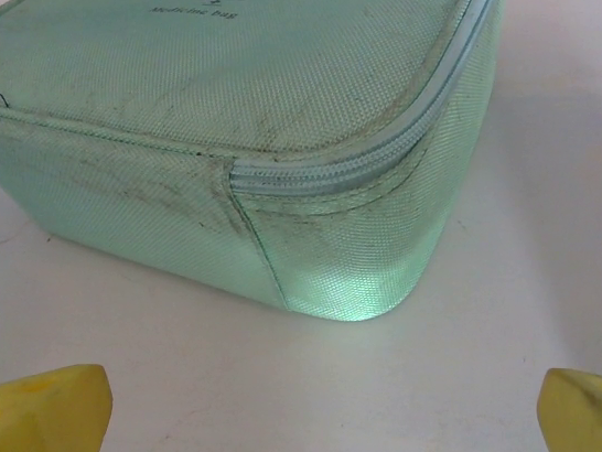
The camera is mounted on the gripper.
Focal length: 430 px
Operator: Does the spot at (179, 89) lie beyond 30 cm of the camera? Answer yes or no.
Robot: No
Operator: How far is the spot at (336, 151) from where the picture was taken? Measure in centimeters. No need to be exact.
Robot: Roughly 12 cm from the viewpoint.
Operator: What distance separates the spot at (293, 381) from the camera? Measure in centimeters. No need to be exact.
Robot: Roughly 17 cm from the viewpoint.
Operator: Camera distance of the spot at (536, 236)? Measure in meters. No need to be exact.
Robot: Roughly 0.19 m from the viewpoint.
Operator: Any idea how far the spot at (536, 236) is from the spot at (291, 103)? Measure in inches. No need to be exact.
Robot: About 5 in apart.
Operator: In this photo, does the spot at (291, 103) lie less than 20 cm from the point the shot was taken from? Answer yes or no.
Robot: Yes
